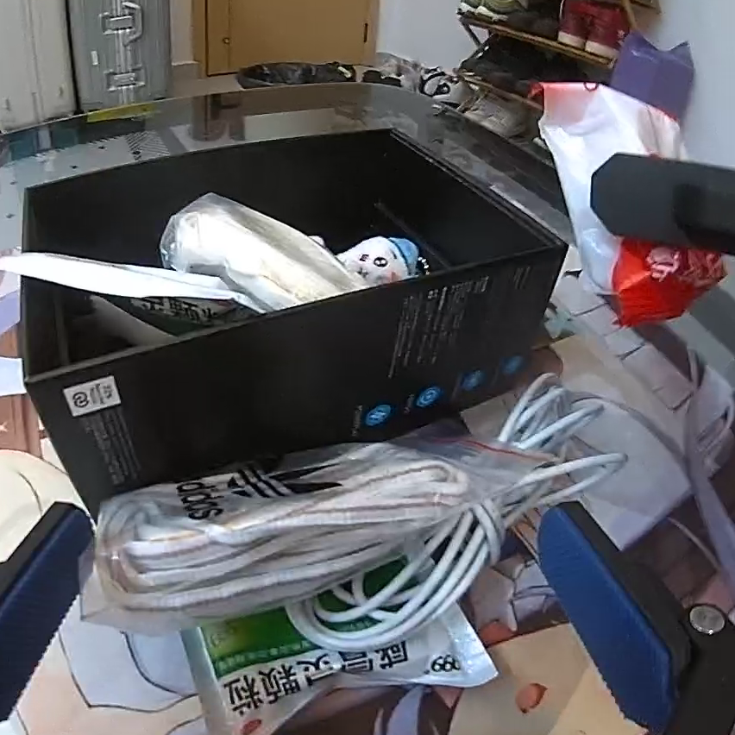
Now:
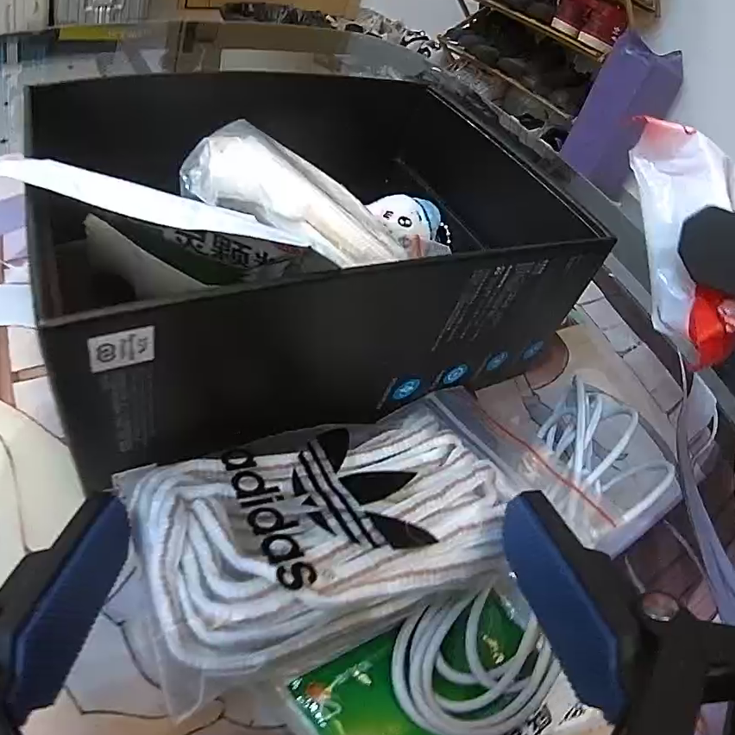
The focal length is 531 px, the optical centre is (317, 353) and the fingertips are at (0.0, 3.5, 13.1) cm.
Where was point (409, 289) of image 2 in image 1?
[343, 323]
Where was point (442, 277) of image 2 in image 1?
[375, 307]
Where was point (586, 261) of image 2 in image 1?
[537, 271]
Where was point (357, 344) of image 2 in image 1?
[308, 378]
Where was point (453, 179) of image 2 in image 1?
[427, 215]
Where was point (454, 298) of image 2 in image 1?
[393, 325]
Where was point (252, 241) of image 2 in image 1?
[196, 301]
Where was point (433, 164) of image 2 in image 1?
[408, 203]
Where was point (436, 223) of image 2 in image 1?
[413, 258]
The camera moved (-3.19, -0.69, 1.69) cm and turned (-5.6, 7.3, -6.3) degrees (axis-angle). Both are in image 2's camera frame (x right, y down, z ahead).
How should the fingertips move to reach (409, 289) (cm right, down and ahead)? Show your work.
In image 1: (343, 323)
Lens distortion: small
Corrected for the turn = (343, 323) rotated by (5.6, -7.3, 6.3) degrees = (281, 270)
Disparity in x = 281 - 409 = -128 px
Pixels from centre = 281 - 317 = -36 px
Depth = (focal length * move right - pixels from centre * move ahead) / disparity = (531 * (-3.19) - (-36) * 1.69) / (-128) = (-1693.89 - (-60.84)) / (-128) = -1633.05 / (-128) = 12.8 cm
Right of the camera = (x - centre x) * depth / focal length = (409 - 317) * 12.8 / 531 = 2.2 cm
Down from the camera = (y - centre y) * depth / focal length = (289 - 353) * 12.8 / 531 = -1.5 cm
Offset = (right, down, depth) - fingertips = (2.2, -1.5, 12.8) - (0.0, 3.5, 13.1) = (2.2, -5.0, -0.3) cm
Is that point where the fingertips would close? no
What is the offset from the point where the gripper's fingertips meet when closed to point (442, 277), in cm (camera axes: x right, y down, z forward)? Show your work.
In image 1: (375, 307)
Lens distortion: small
Corrected for the turn = (375, 307) rotated by (5.6, -7.3, 6.3) degrees = (315, 258)
Disparity in x = 315 - 442 = -127 px
Pixels from centre = 315 - 317 = -2 px
Depth = (focal length * move right - pixels from centre * move ahead) / disparity = (531 * (-3.19) - (-2) * 1.69) / (-127) = (-1693.89 - (-3.38)) / (-127) = -1690.51 / (-127) = 13.3 cm
Right of the camera = (x - centre x) * depth / focal length = (442 - 317) * 13.3 / 531 = 3.1 cm
Down from the camera = (y - centre y) * depth / focal length = (277 - 353) * 13.3 / 531 = -1.9 cm
Offset = (right, down, depth) - fingertips = (3.1, -1.9, 13.3) - (0.0, 3.5, 13.1) = (3.1, -5.4, 0.2) cm
Is that point where the fingertips would close? no
